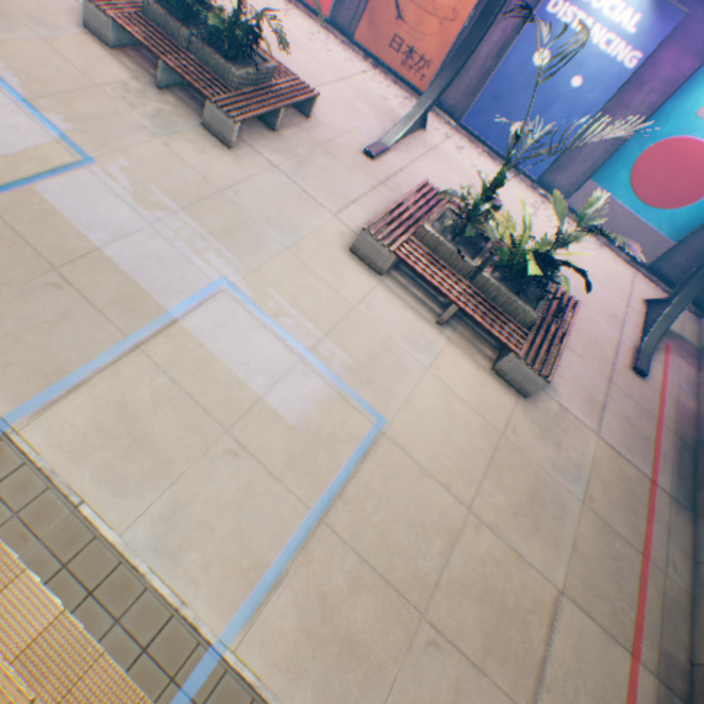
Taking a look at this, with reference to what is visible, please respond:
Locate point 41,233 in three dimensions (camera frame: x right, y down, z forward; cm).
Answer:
(-408, -156, 577)

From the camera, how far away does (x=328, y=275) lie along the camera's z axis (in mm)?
7595

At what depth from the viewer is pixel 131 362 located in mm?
5442

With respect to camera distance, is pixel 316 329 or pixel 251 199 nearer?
pixel 316 329

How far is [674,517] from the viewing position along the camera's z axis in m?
8.06

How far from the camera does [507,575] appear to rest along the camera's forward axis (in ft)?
20.3

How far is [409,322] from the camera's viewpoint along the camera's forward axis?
25.7 feet

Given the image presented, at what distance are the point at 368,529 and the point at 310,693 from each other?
165 centimetres

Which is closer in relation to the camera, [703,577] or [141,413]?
[141,413]

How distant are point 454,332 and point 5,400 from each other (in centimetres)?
646

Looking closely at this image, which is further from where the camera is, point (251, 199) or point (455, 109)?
point (455, 109)

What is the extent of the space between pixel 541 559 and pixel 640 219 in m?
9.27

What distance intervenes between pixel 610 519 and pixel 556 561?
144cm

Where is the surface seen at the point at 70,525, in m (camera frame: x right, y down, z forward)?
(-2.70, 1.63, 4.44)

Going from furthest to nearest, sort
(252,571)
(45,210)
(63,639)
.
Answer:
(45,210) → (252,571) → (63,639)

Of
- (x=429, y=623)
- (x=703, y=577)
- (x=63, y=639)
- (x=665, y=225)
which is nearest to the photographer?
(x=63, y=639)

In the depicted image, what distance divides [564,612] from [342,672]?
3108 mm

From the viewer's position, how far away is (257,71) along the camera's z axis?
27.5 feet

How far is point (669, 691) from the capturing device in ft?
20.8

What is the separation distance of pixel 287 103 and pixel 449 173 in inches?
176

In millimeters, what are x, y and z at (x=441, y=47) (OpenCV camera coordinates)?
(2308, -7968, 11581)

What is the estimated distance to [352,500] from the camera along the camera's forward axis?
579 centimetres

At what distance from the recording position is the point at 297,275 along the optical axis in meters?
7.31
